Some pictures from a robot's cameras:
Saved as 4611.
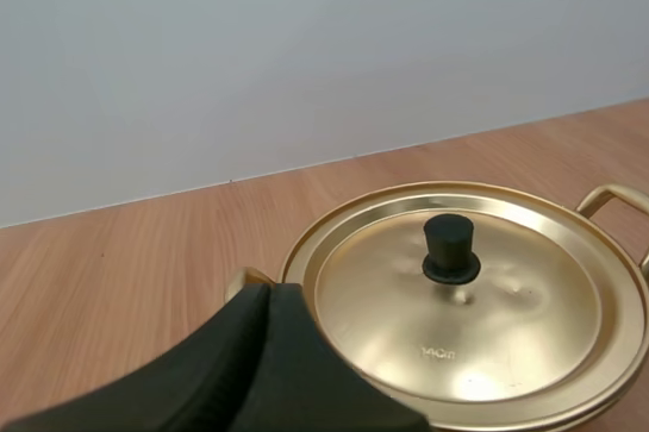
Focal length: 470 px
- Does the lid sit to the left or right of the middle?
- Right.
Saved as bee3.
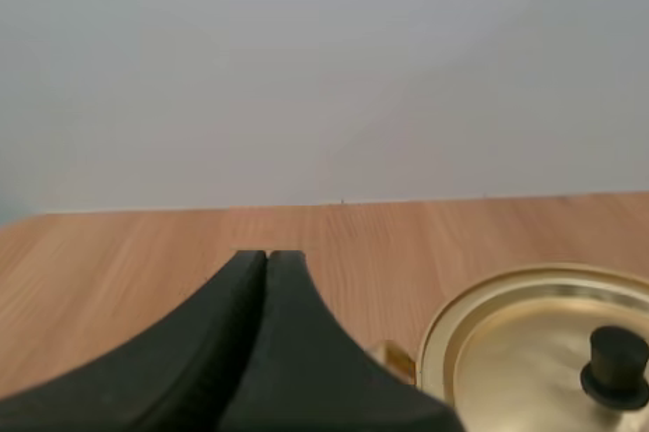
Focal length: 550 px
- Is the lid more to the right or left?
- Right.
